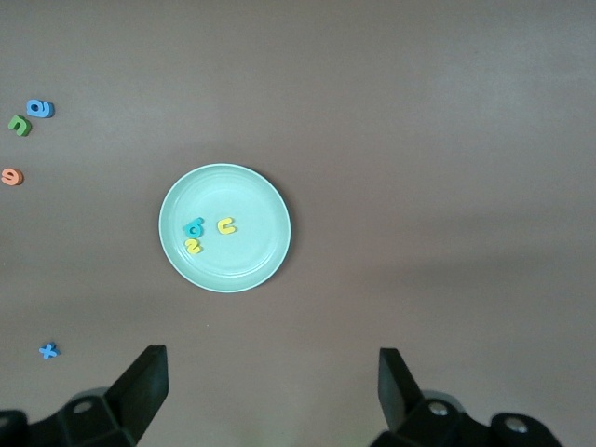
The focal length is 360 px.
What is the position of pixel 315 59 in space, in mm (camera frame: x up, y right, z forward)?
(237, 21, 512)

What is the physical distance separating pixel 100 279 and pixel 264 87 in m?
0.407

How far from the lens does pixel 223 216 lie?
21.95 inches

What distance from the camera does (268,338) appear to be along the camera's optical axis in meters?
0.604

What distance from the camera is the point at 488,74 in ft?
1.678

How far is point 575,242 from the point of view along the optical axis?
1.832ft

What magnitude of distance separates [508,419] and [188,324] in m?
0.572

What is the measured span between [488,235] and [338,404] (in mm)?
381

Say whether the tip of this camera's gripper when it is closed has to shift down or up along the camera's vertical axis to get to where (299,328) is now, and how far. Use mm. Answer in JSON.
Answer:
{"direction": "down", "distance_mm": 112}

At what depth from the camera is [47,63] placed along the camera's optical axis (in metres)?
0.522

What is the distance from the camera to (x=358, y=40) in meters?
0.506

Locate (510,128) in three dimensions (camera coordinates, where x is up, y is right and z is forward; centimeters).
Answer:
(14.1, 31.0, 52.6)

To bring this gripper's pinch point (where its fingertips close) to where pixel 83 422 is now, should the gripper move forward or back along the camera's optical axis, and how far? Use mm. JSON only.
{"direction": "back", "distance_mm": 65}

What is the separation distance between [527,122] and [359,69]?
0.848ft

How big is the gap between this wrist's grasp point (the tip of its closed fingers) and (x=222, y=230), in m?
0.413

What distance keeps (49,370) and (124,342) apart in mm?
149

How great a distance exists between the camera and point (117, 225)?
0.570 meters

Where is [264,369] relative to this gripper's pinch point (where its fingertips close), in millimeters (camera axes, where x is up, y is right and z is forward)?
(-188, -51, 452)

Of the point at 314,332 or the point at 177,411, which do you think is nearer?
the point at 314,332

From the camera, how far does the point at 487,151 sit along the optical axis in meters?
0.533

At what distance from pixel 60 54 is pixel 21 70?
0.207 ft

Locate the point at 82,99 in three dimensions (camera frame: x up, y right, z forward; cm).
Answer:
(18.7, -32.4, 53.0)

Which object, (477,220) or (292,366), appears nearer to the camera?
(477,220)

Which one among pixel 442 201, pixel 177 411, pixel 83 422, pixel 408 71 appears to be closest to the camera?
pixel 83 422

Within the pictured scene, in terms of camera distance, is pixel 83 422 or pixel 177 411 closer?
pixel 83 422

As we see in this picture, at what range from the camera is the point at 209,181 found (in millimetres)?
542

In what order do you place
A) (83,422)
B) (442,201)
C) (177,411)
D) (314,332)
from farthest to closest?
(177,411), (314,332), (442,201), (83,422)
